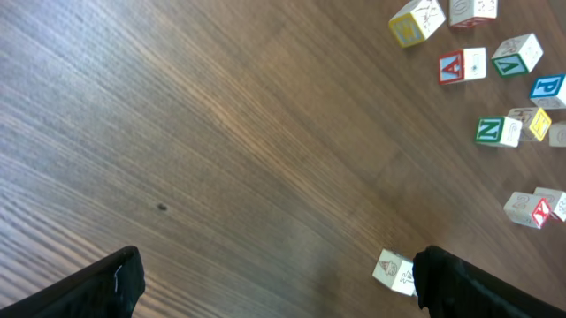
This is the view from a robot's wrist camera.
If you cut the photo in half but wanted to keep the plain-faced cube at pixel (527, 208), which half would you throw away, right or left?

Left.

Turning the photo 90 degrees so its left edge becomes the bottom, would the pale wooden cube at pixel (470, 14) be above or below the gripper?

Above.

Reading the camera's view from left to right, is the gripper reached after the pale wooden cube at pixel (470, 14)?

No.

